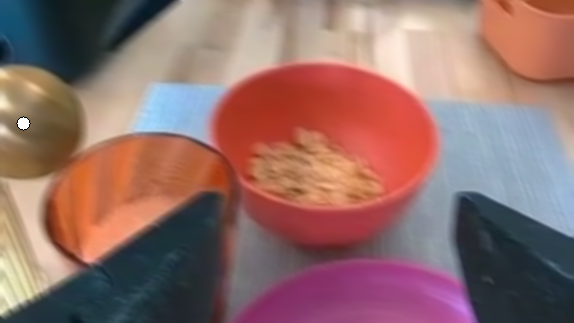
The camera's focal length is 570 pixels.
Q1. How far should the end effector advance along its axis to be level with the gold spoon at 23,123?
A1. 5.2 in

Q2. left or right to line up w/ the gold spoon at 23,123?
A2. left

